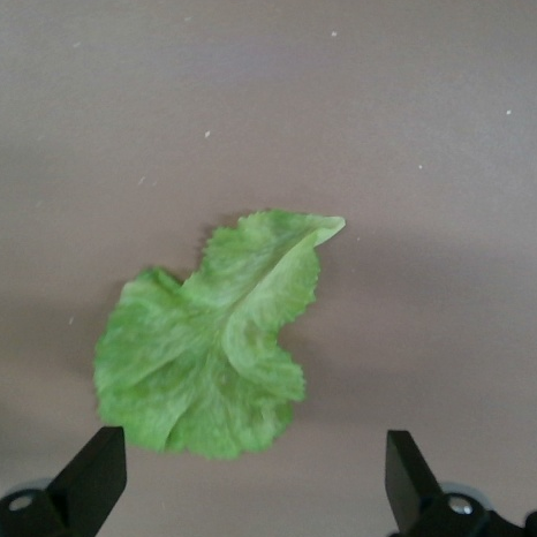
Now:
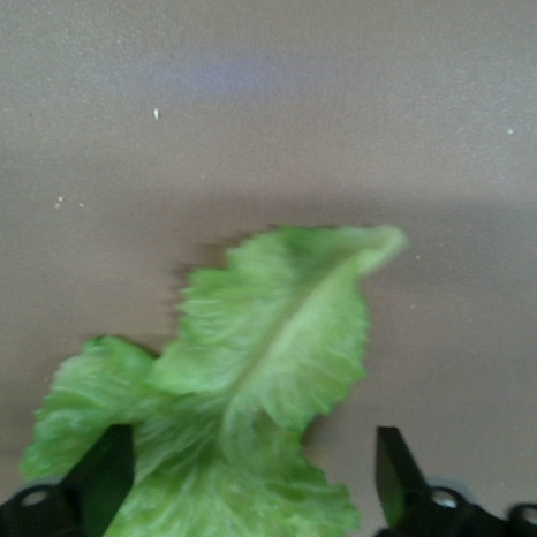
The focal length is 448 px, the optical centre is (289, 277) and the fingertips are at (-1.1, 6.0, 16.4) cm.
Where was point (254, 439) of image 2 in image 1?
[243, 340]
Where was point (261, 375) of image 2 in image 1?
[251, 300]
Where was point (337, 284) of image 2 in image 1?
[303, 246]
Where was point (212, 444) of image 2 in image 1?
[213, 347]
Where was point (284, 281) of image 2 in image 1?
[270, 244]
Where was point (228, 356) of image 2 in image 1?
[230, 286]
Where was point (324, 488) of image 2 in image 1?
[284, 374]
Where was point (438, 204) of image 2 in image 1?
[372, 206]
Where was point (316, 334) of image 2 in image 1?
[288, 275]
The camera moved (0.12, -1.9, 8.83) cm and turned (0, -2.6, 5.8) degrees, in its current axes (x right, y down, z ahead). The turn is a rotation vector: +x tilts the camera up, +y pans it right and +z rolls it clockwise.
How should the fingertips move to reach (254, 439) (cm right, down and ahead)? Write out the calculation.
Match in image 1: (243, 340)
Lens distortion: small
Corrected for the turn = (243, 340) rotated by (0, 2.6, -5.8) degrees = (270, 343)
Disparity in y = 343 - 439 = -96 px
Pixels from centre = 343 - 277 = 66 px
Depth = (focal length · move down - pixels from centre · move ahead) / disparity = (448 · (-1.9) - 66 · 8.83) / (-96) = (-851.2 - 582.78) / (-96) = -1433.98 / (-96) = 14.9 cm
Right of the camera = (x - centre x) · depth / focal length = (254 - 289) · 14.9 / 448 = -1.2 cm
Down from the camera = (y - centre y) · depth / focal length = (439 - 277) · 14.9 / 448 = 5.4 cm
From the fingertips = (right, down, depth) - fingertips = (-1.2, 5.4, 14.9) - (-1.1, 6.0, 16.4) = (-0.1, -0.6, -1.5) cm
Would closing now pinch that exact spot? yes
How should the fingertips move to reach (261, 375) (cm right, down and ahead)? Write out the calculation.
Match in image 1: (251, 300)
Lens distortion: small
Corrected for the turn = (251, 300) rotated by (0, 2.6, -5.8) degrees = (274, 303)
Disparity in y = 303 - 375 = -72 px
Pixels from centre = 303 - 277 = 26 px
Depth = (focal length · move down - pixels from centre · move ahead) / disparity = (448 · (-1.9) - 26 · 8.83) / (-72) = (-851.2 - 229.58) / (-72) = -1080.78 / (-72) = 15.0 cm
Right of the camera = (x - centre x) · depth / focal length = (261 - 289) · 15.0 / 448 = -0.9 cm
Down from the camera = (y - centre y) · depth / focal length = (375 - 277) · 15.0 / 448 = 3.3 cm
From the fingertips = (right, down, depth) - fingertips = (-0.9, 3.3, 15.0) - (-1.1, 6.0, 16.4) = (0.2, -2.7, -1.4) cm
Would closing now pinch that exact spot? no
